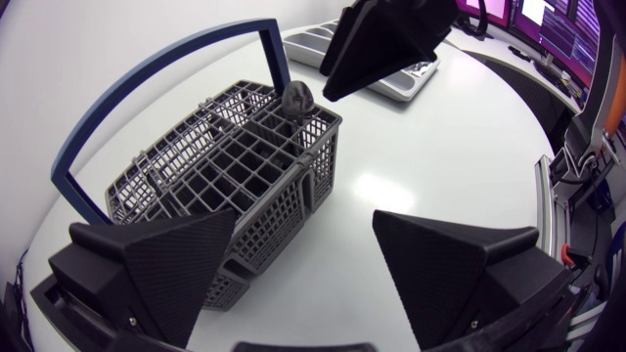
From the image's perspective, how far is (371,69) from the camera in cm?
13.6

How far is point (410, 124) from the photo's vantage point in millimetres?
364

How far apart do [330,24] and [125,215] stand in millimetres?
690

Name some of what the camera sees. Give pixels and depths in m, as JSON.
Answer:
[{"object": "basket", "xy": [226, 176], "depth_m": 0.167}]

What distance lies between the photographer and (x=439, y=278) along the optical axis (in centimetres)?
5.6

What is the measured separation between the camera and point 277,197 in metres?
0.171

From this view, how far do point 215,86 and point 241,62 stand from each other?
0.427ft

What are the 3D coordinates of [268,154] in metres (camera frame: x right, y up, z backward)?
(-0.031, 0.004, -0.194)

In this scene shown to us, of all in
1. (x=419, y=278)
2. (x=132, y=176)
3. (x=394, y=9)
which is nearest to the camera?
(x=419, y=278)

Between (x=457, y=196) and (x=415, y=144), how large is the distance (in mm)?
112

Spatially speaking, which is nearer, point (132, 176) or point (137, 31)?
point (132, 176)

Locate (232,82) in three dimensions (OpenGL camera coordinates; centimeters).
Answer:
(-17.2, 18.5, -49.2)

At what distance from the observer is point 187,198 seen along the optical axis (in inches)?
6.27

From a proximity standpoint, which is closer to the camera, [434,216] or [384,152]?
[434,216]

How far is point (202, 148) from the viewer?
188mm

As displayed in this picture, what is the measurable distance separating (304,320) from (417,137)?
322 mm

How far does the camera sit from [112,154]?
369 mm

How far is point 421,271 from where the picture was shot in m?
0.068
